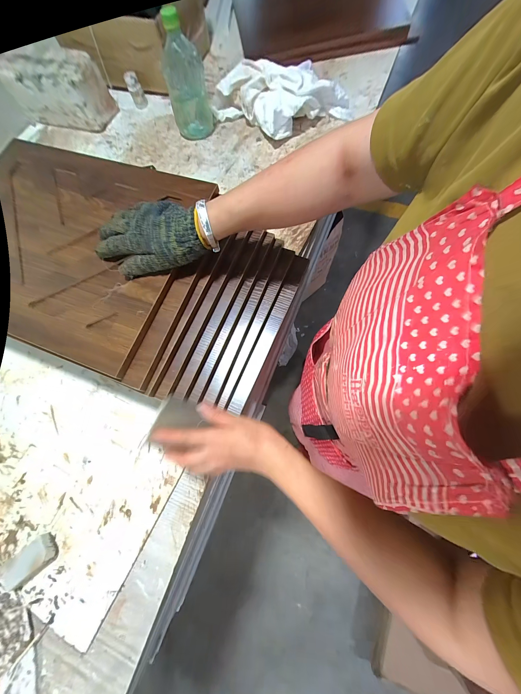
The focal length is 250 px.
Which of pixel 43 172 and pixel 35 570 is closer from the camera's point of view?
pixel 35 570

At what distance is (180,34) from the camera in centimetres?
46.7

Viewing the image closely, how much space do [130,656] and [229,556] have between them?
97.7cm

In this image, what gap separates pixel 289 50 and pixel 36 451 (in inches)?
38.90

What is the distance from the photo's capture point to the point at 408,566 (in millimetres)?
216

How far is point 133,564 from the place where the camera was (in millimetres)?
359

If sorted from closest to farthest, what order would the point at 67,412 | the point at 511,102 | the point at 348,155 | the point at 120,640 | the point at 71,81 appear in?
the point at 511,102 → the point at 348,155 → the point at 120,640 → the point at 67,412 → the point at 71,81

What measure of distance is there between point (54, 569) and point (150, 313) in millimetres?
411

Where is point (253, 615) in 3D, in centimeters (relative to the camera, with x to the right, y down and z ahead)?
(-3.1, 117.9, 107.3)

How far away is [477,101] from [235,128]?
59.4 centimetres

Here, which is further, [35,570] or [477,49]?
[35,570]

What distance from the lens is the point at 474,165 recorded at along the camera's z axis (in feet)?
0.563

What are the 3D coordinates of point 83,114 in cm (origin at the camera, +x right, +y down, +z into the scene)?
(-44.0, -58.0, 61.7)

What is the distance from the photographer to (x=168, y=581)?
0.349m

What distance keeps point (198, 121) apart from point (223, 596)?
1723 mm

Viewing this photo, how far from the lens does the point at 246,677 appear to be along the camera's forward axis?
1.014m

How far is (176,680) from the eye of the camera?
3.304ft

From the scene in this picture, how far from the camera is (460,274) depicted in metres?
0.162

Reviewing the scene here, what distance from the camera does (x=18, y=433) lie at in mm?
429

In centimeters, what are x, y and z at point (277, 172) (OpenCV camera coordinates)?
(2.1, -20.9, 29.8)

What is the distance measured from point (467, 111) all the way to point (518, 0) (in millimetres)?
49

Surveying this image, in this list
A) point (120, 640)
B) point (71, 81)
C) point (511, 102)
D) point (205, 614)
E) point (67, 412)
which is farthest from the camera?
point (205, 614)

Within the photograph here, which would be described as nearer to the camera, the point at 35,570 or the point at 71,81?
the point at 35,570
